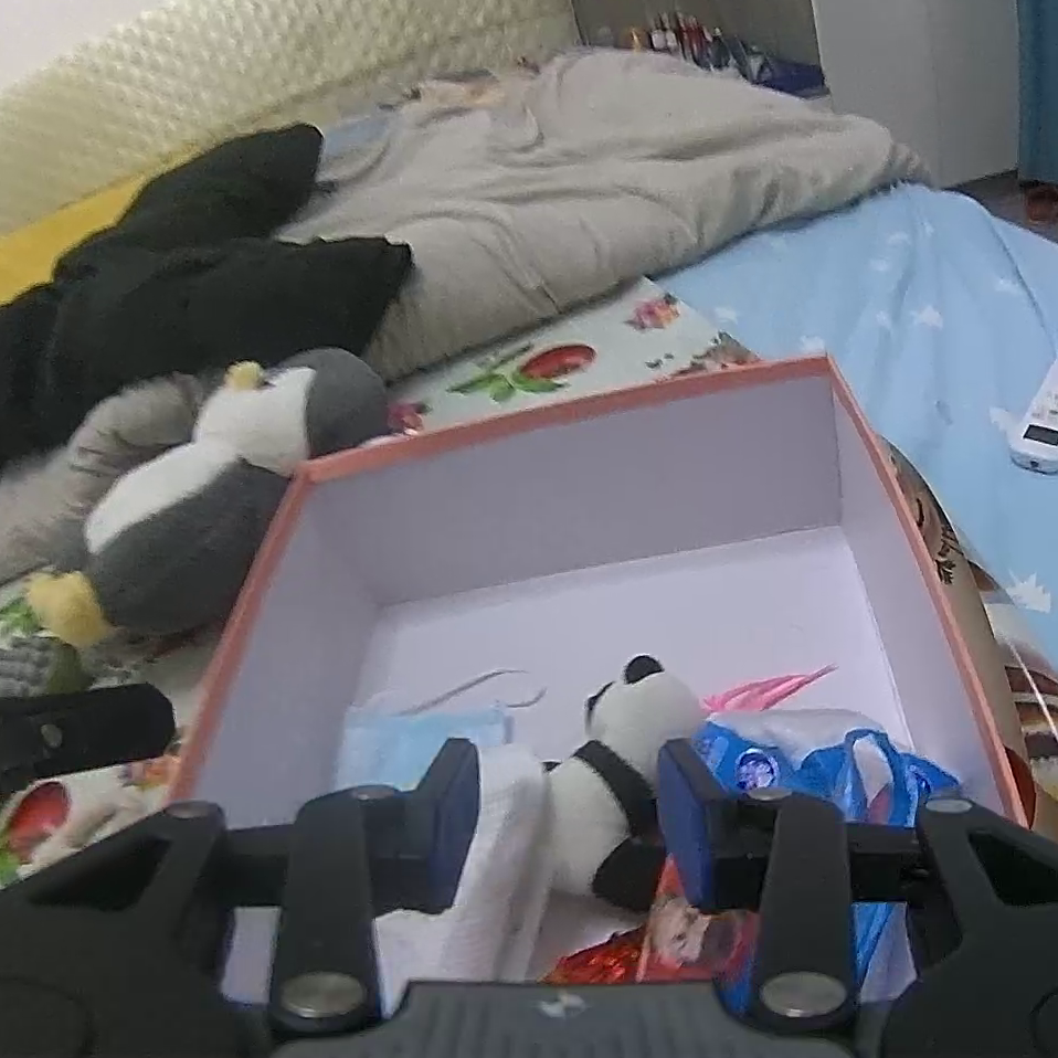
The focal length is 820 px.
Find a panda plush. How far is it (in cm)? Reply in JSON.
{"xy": [604, 834], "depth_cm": 31.9}
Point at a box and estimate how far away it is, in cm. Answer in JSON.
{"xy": [720, 525], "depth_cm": 47.2}
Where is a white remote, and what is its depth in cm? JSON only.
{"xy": [1046, 435], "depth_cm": 46.5}
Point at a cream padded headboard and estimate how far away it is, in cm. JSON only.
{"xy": [321, 31], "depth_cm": 153.5}
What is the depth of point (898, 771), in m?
0.263
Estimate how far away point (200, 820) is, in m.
0.084
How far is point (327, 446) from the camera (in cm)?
56.7
